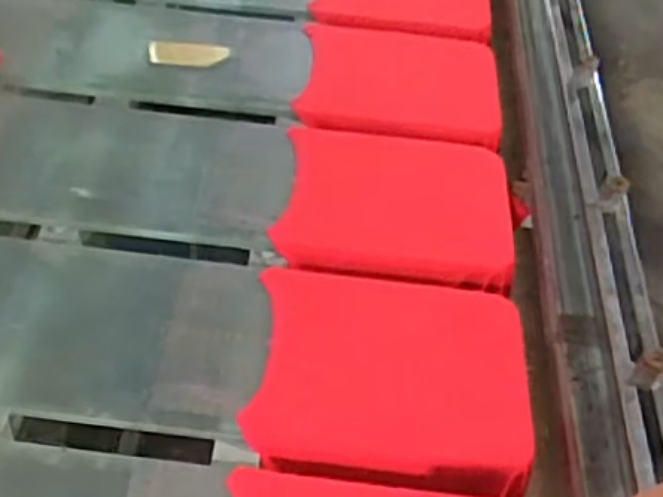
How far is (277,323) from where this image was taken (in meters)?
0.820

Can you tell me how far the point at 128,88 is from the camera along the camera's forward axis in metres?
1.037

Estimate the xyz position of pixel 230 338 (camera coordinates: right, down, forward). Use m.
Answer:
(-0.096, 0.086, 0.804)

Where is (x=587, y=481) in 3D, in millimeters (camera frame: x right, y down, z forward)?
(220, 202, 744)

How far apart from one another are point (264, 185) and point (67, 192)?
21.0 cm

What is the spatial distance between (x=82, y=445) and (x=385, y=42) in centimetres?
68.9

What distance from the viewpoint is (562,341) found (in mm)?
832

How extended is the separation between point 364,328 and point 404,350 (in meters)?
0.045

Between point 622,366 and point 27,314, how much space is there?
54.9cm

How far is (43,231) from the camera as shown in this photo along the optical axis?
34.45 inches

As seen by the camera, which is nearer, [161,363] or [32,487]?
[32,487]

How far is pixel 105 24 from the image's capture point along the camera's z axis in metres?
1.117

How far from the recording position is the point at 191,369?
769mm

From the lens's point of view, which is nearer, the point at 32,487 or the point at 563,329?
the point at 32,487

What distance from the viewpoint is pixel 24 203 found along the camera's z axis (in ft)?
2.909

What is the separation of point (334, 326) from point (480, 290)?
162mm

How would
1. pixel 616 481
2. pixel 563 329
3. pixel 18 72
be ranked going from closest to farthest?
pixel 616 481
pixel 563 329
pixel 18 72

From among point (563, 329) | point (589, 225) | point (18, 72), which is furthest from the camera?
point (18, 72)

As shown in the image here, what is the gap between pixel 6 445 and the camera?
68.5 centimetres

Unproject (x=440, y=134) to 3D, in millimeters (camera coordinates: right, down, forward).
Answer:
(128, -133, 1047)

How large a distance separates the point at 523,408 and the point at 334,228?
279 millimetres

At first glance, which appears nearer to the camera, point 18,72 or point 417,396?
point 417,396

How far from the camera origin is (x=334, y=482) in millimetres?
698
